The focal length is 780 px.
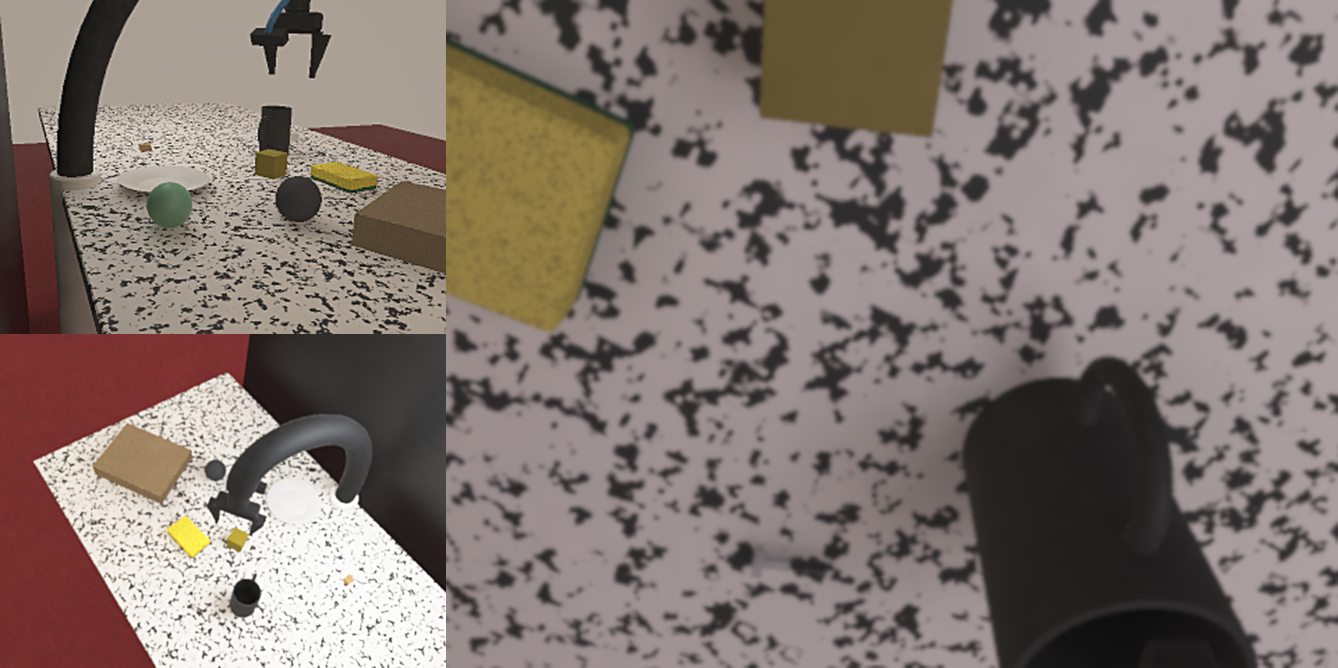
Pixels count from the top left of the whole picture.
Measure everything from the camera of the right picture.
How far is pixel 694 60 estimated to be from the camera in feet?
0.815

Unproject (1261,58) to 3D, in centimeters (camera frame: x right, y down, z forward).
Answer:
(11.9, -8.9, 25.4)

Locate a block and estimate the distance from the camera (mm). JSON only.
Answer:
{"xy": [855, 28], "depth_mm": 201}

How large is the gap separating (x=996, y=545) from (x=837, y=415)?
89mm

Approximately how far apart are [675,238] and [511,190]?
5.6cm

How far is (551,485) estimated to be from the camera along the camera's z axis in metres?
0.328

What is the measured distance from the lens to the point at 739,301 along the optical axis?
0.949 ft

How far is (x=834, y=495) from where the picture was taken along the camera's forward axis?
1.098 ft

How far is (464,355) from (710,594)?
152 millimetres

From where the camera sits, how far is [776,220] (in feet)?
0.902

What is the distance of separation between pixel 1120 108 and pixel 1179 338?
94 mm

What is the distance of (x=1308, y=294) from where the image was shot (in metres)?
0.295

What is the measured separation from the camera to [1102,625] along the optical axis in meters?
0.287

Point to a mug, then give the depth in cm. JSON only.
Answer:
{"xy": [1088, 556], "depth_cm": 22.6}

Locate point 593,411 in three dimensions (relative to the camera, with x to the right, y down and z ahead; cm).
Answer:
(-12.0, 3.1, 31.0)

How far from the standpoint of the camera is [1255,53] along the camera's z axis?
0.253 meters
